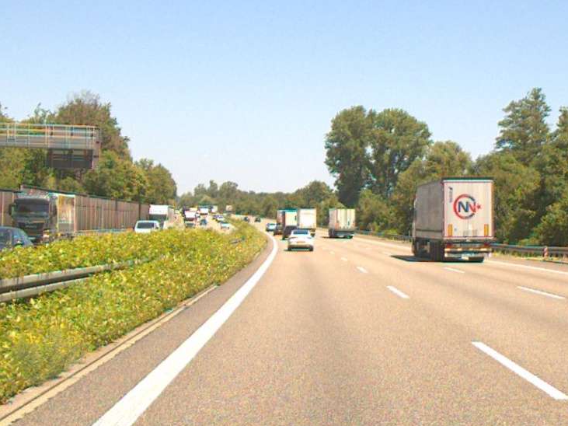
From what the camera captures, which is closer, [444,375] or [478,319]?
[444,375]

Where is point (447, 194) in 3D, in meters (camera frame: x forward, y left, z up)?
(60.63, -7.92, 0.86)

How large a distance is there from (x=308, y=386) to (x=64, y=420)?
2.98 metres

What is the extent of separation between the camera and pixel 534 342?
1734 cm

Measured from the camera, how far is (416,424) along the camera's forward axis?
10.00 m

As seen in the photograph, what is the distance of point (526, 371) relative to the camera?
13.7 metres

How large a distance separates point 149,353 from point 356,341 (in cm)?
318

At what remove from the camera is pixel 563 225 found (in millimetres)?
77811

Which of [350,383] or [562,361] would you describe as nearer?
[350,383]

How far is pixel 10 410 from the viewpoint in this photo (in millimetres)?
10839

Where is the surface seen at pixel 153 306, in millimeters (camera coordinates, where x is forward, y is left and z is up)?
(21867, 2254, -1546)

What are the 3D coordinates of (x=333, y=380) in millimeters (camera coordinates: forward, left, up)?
(12845, -513, -1638)

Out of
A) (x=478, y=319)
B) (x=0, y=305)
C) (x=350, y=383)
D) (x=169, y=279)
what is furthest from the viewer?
(x=169, y=279)

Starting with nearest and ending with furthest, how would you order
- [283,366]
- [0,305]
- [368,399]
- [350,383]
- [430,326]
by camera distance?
[368,399], [350,383], [283,366], [0,305], [430,326]

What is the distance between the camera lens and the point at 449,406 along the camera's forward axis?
35.7 feet

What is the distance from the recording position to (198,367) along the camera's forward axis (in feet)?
46.3

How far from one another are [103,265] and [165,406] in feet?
45.7

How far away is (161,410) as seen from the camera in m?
10.7

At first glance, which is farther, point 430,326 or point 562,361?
point 430,326

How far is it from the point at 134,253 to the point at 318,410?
747 inches

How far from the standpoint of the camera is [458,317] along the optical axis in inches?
871

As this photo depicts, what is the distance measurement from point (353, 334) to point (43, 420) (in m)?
9.11

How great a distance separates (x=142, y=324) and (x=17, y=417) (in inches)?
389
